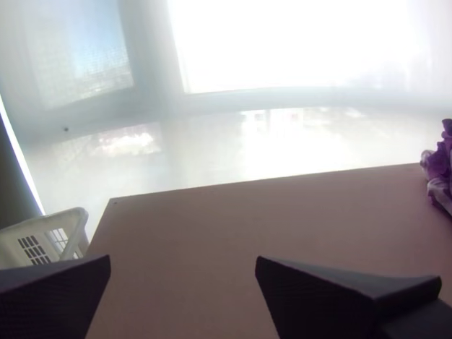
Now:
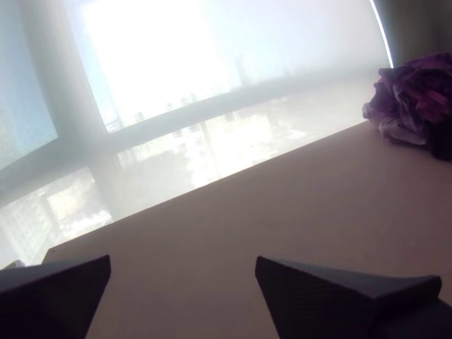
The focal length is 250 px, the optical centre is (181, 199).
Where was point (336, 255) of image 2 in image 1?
hidden
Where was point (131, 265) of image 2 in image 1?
[197, 250]
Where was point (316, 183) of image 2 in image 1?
[358, 224]
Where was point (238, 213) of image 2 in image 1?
[291, 230]
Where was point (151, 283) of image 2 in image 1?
[213, 274]
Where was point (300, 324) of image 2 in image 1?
on the gripper
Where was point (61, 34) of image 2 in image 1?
out of view
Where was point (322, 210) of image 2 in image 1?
[353, 255]
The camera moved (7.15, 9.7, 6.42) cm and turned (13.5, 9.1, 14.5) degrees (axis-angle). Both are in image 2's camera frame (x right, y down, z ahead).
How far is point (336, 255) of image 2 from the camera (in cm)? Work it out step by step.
Match in image 1: hidden, so can't triangulate
Depth ~ 23.3 cm
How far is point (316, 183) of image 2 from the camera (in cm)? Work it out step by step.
Match in image 1: (358, 224)
Lens distortion: too large to triangulate
Depth ~ 38.9 cm
